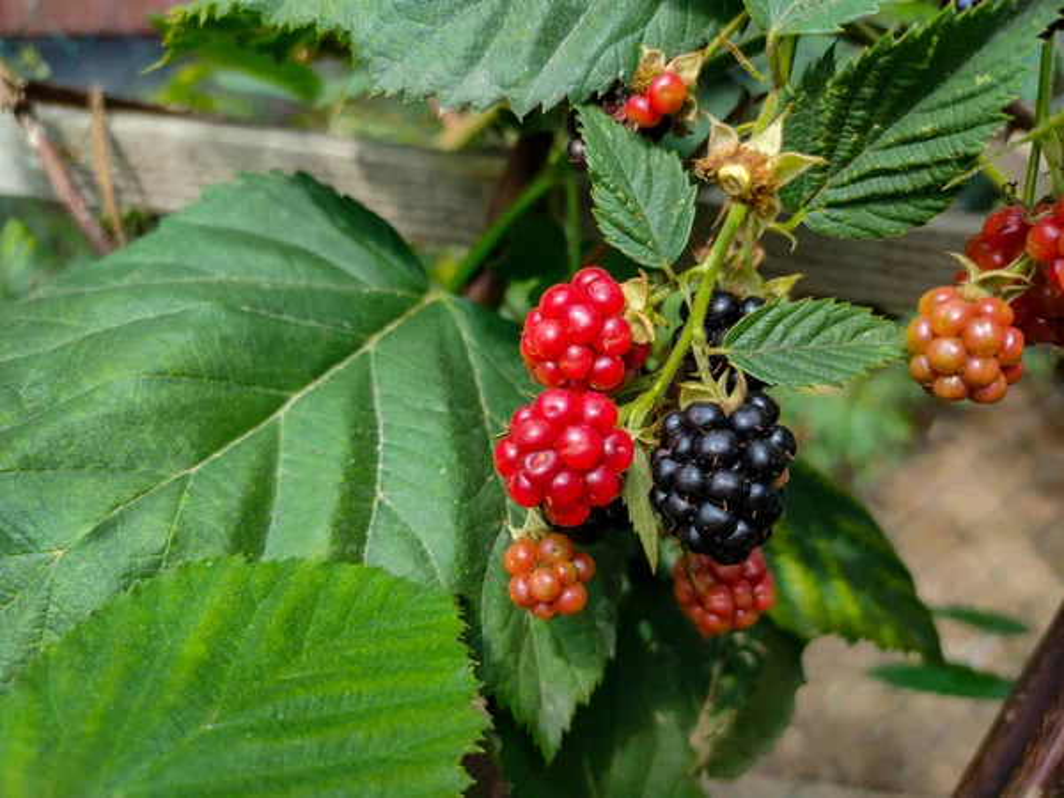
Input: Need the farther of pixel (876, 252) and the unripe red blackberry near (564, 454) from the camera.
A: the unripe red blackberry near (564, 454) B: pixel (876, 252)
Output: B
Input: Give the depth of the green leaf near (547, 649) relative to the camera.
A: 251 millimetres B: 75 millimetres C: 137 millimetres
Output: A
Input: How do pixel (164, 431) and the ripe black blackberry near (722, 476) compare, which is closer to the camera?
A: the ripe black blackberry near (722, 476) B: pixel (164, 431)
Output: A
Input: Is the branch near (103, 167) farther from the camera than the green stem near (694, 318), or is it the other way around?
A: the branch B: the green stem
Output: A
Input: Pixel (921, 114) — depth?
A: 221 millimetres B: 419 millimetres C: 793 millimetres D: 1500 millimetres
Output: A
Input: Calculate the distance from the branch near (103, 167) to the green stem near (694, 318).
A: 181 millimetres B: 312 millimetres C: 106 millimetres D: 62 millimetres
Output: A
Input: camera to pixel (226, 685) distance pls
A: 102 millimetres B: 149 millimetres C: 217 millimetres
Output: C
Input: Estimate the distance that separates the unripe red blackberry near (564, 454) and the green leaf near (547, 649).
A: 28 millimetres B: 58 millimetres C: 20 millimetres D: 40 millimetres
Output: B
